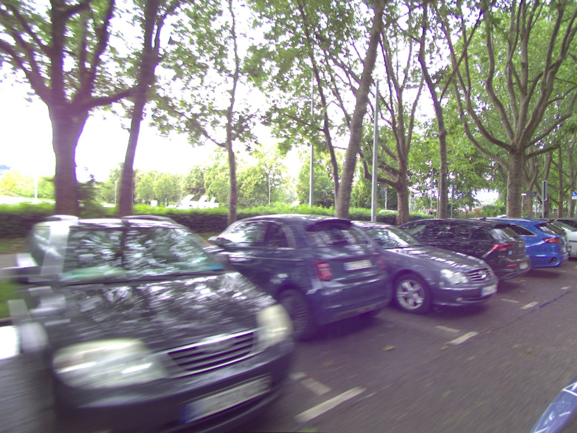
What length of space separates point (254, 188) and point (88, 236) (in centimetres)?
6871

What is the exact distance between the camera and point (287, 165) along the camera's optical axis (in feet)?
235

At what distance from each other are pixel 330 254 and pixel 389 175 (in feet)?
78.2

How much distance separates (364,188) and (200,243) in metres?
46.1

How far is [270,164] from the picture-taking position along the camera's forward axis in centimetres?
7036

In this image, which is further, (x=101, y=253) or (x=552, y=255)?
(x=552, y=255)

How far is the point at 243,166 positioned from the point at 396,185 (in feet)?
188

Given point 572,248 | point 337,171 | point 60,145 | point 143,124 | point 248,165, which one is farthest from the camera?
point 248,165

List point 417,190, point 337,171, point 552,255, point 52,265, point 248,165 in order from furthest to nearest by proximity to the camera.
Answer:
point 248,165, point 337,171, point 417,190, point 552,255, point 52,265

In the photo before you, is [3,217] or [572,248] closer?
[572,248]

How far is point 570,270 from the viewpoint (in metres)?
9.76

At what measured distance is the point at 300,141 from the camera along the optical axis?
29271mm

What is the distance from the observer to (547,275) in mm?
8978

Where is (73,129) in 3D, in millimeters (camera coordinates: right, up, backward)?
(-7544, 2930, -12496)

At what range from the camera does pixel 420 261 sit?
5.57 m

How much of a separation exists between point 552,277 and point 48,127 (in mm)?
14850

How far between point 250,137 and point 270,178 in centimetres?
5263

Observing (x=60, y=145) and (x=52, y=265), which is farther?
(x=60, y=145)

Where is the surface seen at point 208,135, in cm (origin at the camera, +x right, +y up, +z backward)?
(-388, 377, -1726)

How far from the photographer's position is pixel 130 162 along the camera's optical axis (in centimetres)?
650

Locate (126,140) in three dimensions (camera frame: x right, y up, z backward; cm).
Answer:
(-293, 133, -643)

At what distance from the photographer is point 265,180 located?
72.8 m

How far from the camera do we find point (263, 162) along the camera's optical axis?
71442 mm
